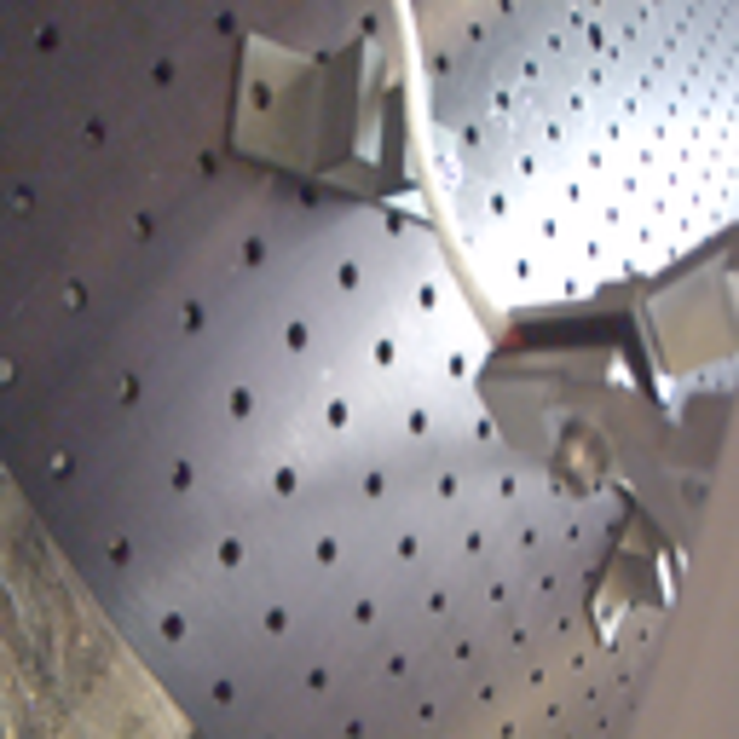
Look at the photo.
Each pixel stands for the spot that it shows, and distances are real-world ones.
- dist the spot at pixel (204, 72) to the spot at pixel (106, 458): 90 millimeters
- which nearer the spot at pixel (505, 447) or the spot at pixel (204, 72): the spot at pixel (204, 72)
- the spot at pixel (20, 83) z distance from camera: 138 millimeters
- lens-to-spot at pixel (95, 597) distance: 156 millimeters
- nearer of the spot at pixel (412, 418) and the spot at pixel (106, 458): the spot at pixel (106, 458)
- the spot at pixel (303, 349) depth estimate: 194 millimeters
